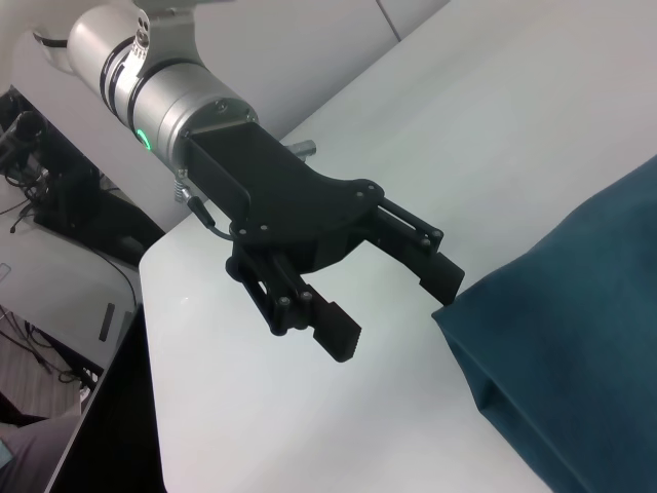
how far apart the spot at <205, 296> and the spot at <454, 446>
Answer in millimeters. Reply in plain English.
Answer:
Straight-line distance, the spot at <205, 296> to the spot at <454, 446>: 352 millimeters.
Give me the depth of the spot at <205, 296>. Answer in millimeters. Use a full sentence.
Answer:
The range from the camera to the spot at <205, 296> is 640 millimeters.
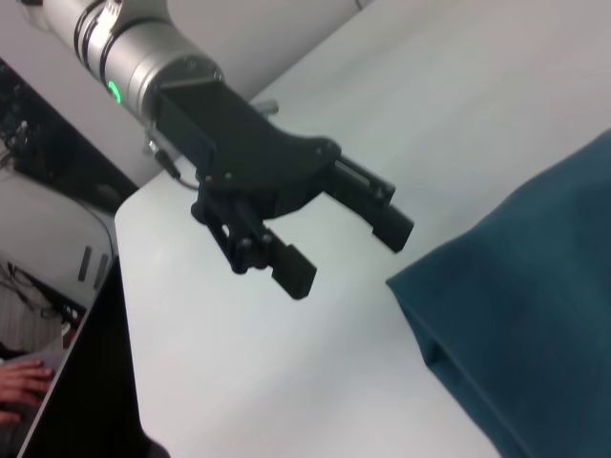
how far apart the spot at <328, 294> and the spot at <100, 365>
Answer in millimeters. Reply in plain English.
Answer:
Straight-line distance, the spot at <328, 294> to the spot at <100, 365>: 327 millimeters.
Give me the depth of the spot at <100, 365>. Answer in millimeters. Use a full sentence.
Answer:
The range from the camera to the spot at <100, 365> is 651 millimeters.
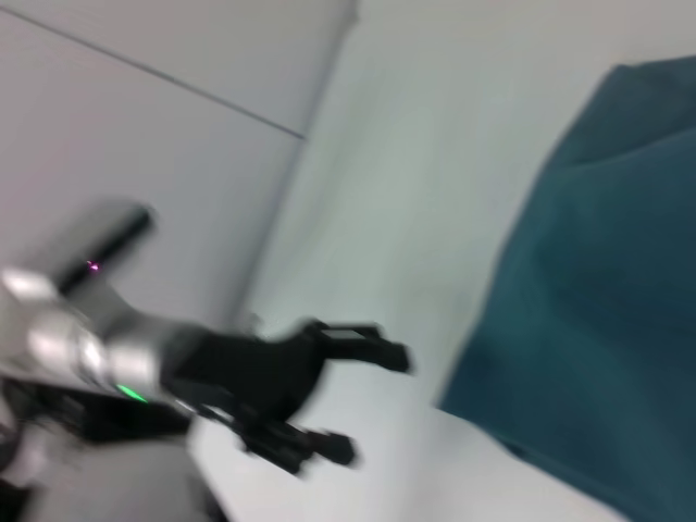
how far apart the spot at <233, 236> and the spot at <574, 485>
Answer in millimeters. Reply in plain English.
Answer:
Straight-line distance, the spot at <233, 236> to the spot at <574, 485>: 581 millimeters.
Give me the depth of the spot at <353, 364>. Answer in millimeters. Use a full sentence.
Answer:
The range from the camera to the spot at <353, 364> is 603 millimeters.
